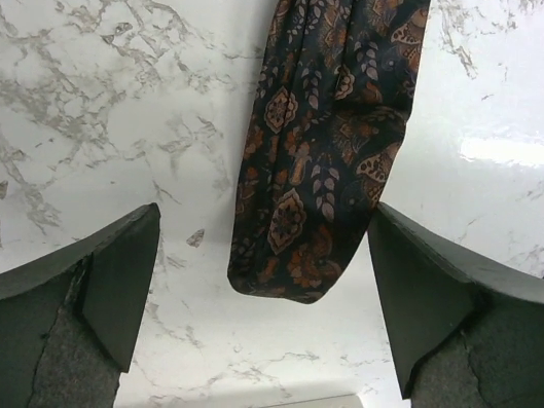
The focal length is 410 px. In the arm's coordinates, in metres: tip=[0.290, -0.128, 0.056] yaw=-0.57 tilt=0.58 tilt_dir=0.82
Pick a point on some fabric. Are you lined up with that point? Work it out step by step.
Fabric: pixel (332, 107)
Where the gripper would land: (252, 177)
Error right in the picture ≈ 0.035 m
Error up in the picture ≈ 0.032 m
Picture right, in the arm's axes = (cos(yaw), sin(yaw)) = (cos(-0.57), sin(-0.57)) = (0.842, -0.540)
Picture up, in the arm's axes = (-sin(yaw), cos(yaw)) = (0.540, 0.842)
Move = error right * picture right + error up * picture up = 0.035 * (0.842, -0.540) + 0.032 * (0.540, 0.842) = (0.047, 0.008) m
New position = tip + move = (0.290, -0.128) + (0.047, 0.008) = (0.337, -0.120) m
Length of the move = sqrt(0.047^2 + 0.008^2) = 0.048 m
Lined up (within 0.02 m)? 0.048 >= 0.02, so no
